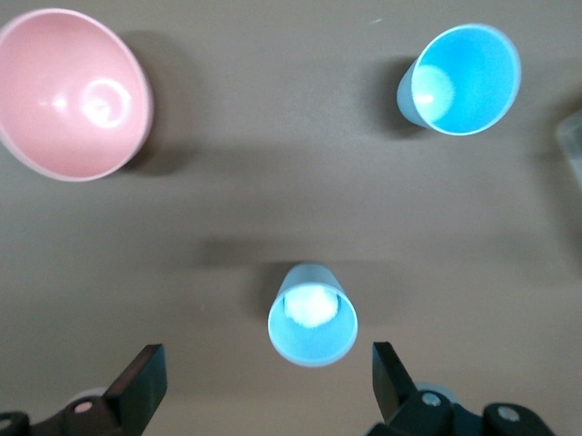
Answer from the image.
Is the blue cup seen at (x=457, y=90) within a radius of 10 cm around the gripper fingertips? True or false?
false

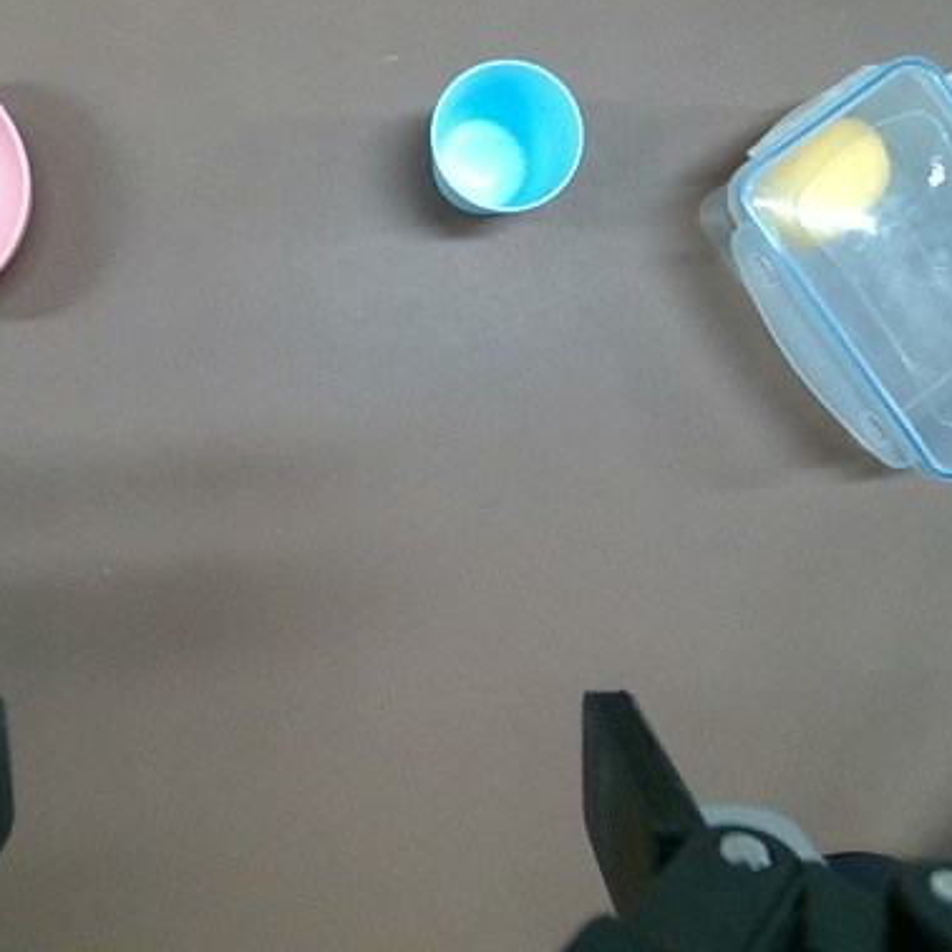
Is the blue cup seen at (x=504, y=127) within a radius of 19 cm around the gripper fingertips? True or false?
false

